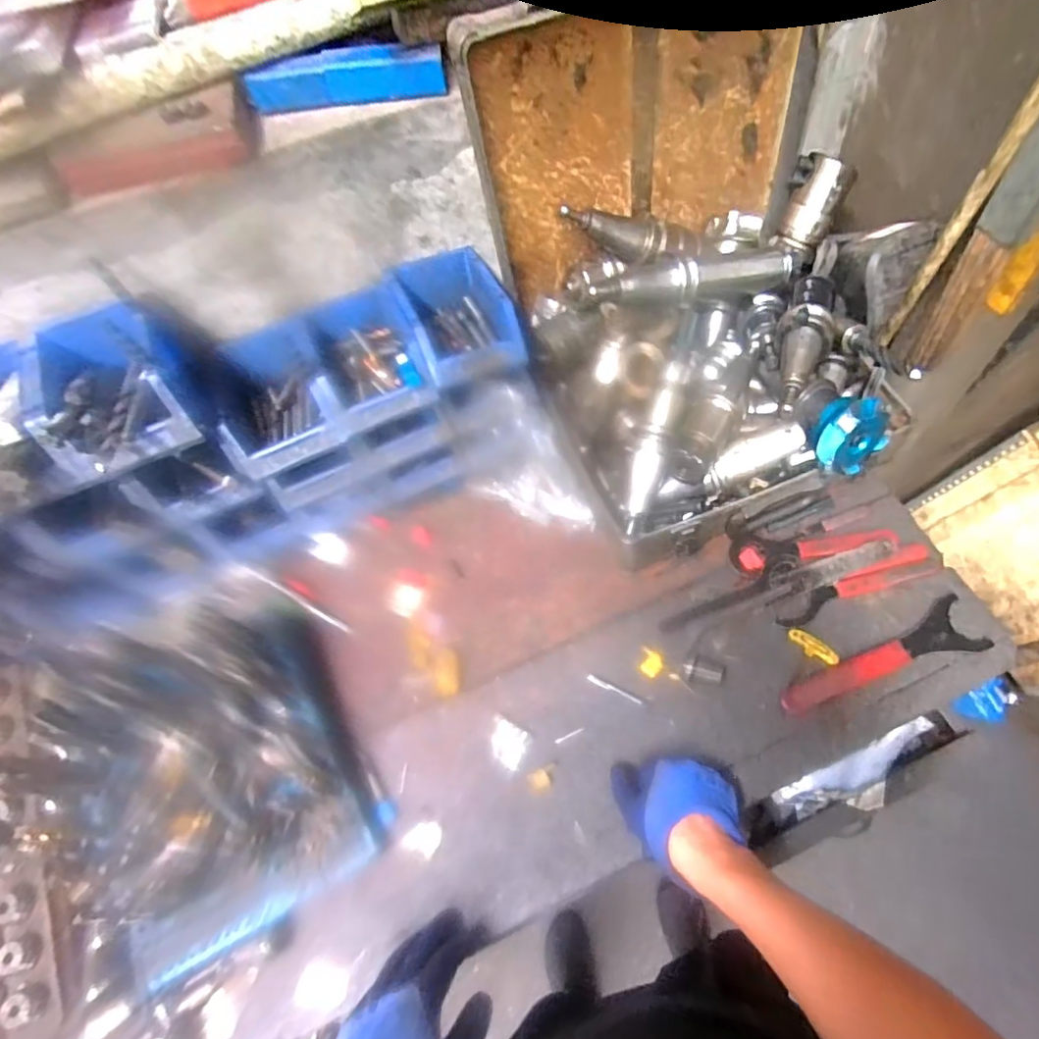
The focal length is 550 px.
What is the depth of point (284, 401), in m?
0.560
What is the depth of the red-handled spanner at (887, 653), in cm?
62.0
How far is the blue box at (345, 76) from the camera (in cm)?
49.4
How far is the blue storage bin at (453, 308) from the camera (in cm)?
61.5
